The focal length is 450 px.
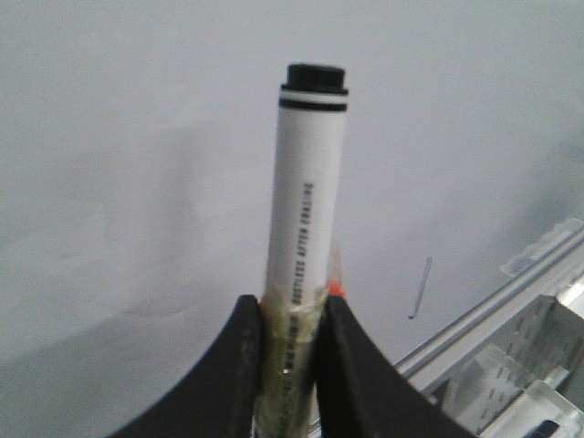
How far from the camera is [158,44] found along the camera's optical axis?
0.121 metres

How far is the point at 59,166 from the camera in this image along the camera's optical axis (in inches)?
4.68

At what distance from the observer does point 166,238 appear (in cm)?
15.0

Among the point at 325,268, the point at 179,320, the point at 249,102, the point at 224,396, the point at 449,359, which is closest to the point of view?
the point at 224,396

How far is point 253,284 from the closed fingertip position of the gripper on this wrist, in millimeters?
72

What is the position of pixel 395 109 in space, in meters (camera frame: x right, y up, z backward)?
(0.044, 0.039, -0.193)

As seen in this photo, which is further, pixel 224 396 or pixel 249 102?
pixel 249 102

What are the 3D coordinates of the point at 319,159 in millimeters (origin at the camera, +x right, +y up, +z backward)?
(6, 9, -93)

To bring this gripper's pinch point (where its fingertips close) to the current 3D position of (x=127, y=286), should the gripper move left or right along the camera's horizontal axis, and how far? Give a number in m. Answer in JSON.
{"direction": "left", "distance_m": 0.054}

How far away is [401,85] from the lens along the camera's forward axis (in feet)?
0.621

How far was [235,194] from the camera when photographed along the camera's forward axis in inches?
6.27

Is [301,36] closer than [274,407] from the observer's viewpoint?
No

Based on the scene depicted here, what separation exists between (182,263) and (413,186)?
0.414 feet

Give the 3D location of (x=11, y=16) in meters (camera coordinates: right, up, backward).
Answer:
(-0.062, 0.040, -0.100)

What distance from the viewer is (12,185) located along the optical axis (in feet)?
0.374

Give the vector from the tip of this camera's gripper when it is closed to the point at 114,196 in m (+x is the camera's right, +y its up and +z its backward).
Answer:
(-0.052, 0.034, -0.015)

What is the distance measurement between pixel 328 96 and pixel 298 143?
0.037ft

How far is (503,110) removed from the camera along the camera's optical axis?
252 millimetres

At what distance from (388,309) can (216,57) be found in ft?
0.638

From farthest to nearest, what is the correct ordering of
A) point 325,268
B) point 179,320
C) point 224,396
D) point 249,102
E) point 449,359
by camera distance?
point 449,359
point 179,320
point 249,102
point 325,268
point 224,396

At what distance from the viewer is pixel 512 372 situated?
23.45 inches

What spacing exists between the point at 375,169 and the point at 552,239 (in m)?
0.301

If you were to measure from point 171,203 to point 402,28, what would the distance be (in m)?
0.110

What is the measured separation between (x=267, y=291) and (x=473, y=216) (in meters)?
0.221

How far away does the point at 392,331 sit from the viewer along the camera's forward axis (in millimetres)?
291

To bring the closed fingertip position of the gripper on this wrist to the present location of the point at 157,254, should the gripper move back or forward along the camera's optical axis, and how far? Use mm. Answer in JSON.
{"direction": "forward", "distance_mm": 34}

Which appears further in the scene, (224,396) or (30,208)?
(30,208)
